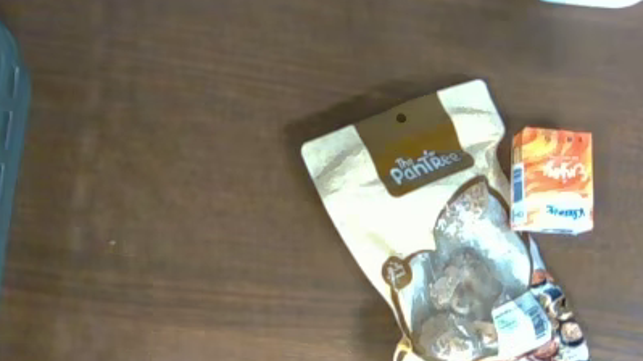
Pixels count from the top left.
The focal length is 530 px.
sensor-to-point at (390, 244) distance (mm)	367
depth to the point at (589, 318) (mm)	401
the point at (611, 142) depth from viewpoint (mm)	423
